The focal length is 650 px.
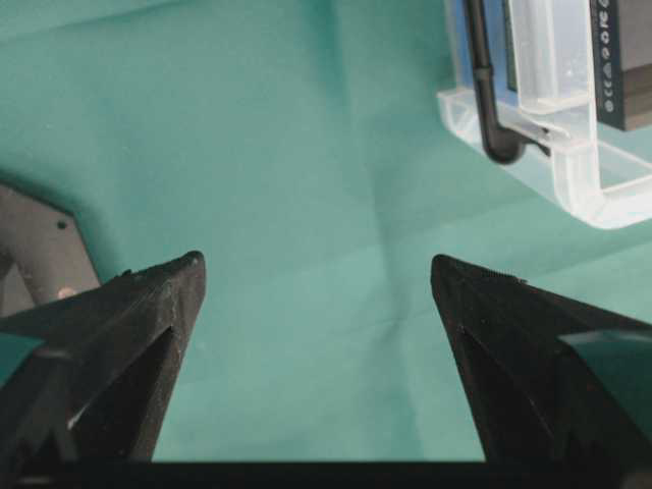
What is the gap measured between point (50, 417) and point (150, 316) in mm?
37

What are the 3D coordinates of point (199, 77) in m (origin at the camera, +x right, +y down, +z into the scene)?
(-0.068, -0.095, 0.381)

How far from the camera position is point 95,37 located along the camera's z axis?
1.185 feet

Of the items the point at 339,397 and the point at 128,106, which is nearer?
the point at 128,106

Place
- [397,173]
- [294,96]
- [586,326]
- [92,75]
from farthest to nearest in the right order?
[397,173] → [294,96] → [92,75] → [586,326]

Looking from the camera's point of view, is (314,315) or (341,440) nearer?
(314,315)

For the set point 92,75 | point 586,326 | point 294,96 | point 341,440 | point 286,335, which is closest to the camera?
point 586,326

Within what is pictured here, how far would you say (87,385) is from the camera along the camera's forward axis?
0.099 m

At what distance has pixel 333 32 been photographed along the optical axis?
0.387m

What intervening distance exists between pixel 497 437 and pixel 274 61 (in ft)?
0.992

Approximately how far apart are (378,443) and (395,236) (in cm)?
17.8

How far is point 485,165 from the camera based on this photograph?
1.452 feet

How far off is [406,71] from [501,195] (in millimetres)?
114

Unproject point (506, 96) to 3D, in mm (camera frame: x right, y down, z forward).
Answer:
(99, -74, 335)

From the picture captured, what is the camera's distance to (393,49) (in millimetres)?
399

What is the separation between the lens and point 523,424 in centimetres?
12.6

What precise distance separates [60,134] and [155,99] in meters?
0.059

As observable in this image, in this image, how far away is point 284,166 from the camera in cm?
41.2

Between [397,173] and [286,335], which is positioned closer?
[397,173]

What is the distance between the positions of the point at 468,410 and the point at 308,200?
228 mm

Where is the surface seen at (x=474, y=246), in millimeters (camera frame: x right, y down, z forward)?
(113, 4, 464)

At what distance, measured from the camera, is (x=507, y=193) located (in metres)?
0.454

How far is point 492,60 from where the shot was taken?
33.1 cm
